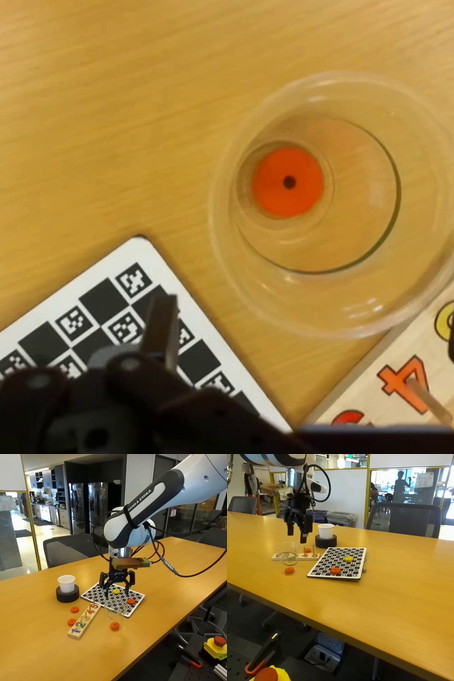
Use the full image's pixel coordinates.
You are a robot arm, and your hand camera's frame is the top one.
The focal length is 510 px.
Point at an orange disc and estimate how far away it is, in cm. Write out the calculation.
Position in the image: (289, 199)
Edge pixels: (251, 194), (322, 170)
Size in pixels = √((322 − 251)² + (194 − 170)²) = 75 px
Physical size ≈ 4.1 cm
Distance from the camera = focal length × physical size ÷ size in pixels = 510 × 4.1 ÷ 75 = 27.9 cm
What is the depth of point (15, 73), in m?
0.260
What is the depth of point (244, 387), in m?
0.295
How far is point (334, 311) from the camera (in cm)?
29.9
